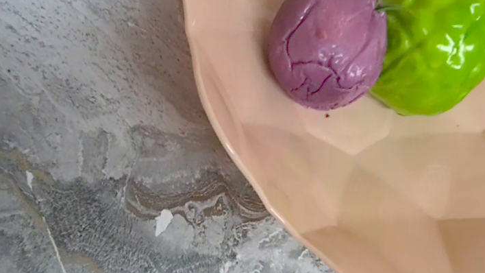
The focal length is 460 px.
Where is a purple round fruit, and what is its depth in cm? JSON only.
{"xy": [327, 38], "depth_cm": 21.2}
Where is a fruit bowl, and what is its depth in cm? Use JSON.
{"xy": [409, 198], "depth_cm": 26.0}
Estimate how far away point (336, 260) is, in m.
0.186
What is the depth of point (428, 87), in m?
0.237
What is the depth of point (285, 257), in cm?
24.5
